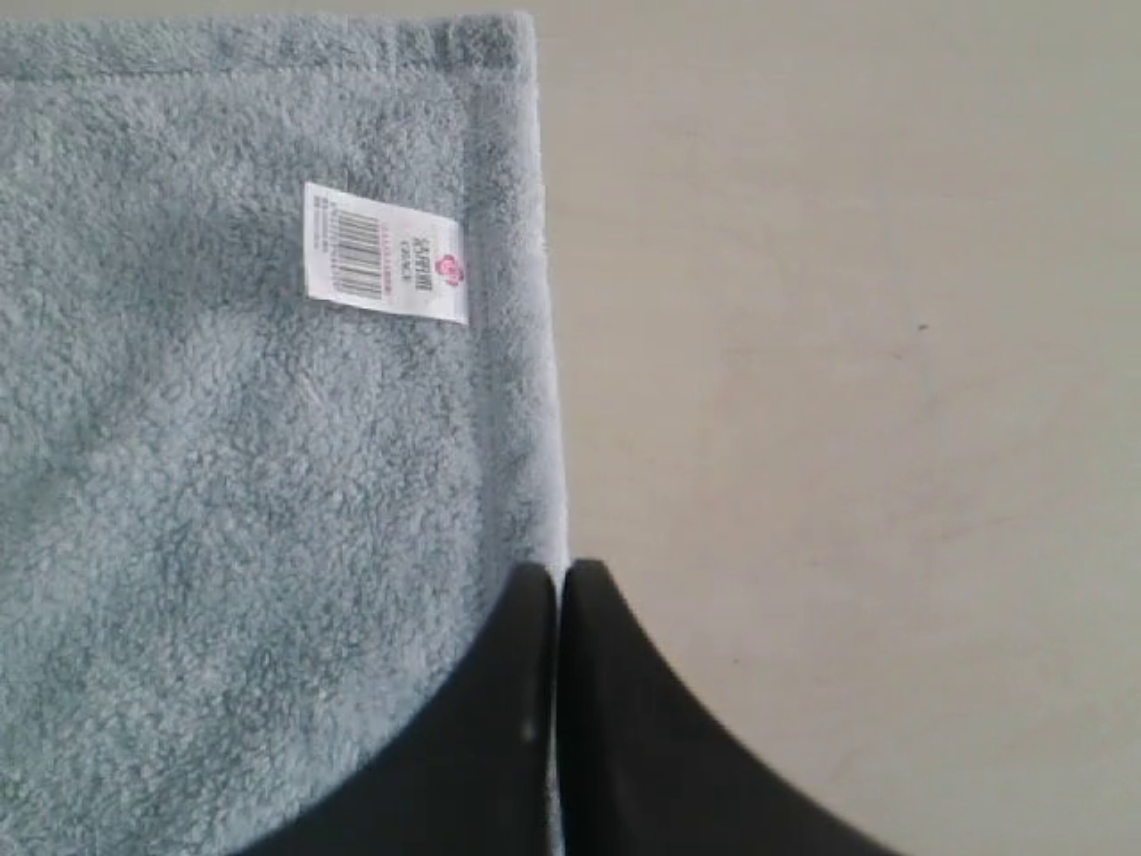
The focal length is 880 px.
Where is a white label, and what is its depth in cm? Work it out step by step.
Location: (378, 257)
Edges: (303, 238), (465, 272)
Size in the image = √((465 - 303)² + (272 - 238)²) = 166 px
Actual size ≈ 4.3 cm
Distance = focal length · actual size / size in the image = 880 · 4.3 / 166 = 22.8 cm
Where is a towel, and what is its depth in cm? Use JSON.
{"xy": [275, 498], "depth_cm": 21.7}
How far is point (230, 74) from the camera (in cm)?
24.6
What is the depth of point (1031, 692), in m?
0.227
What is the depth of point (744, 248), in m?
0.252
